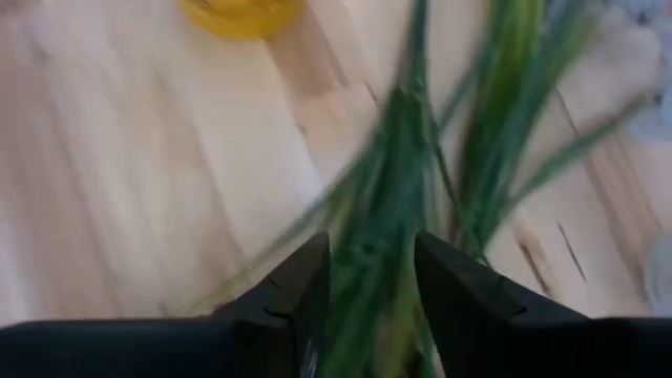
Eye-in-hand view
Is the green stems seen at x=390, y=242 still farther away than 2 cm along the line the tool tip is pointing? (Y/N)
Y
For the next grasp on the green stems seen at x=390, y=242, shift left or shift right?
right
